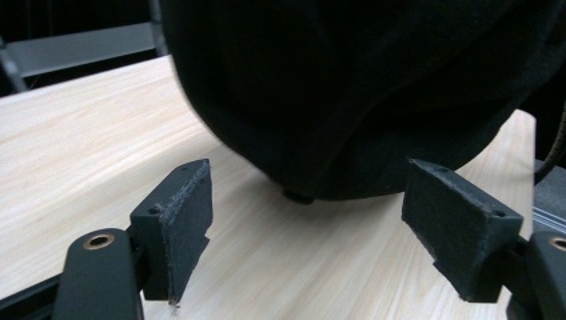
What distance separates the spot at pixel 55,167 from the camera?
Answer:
0.290 m.
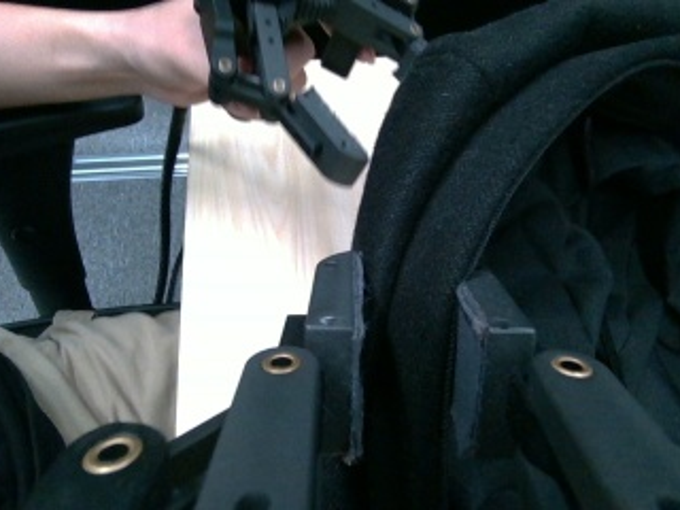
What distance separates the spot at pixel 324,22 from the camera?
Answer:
0.235 m.
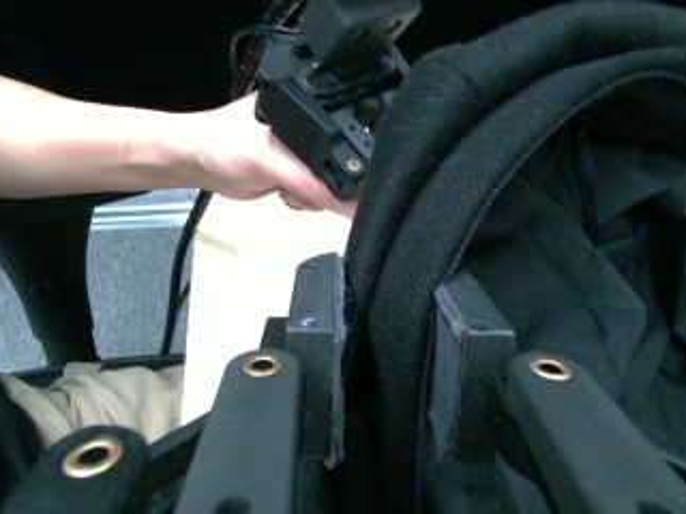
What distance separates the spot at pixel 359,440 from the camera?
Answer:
0.098 m.
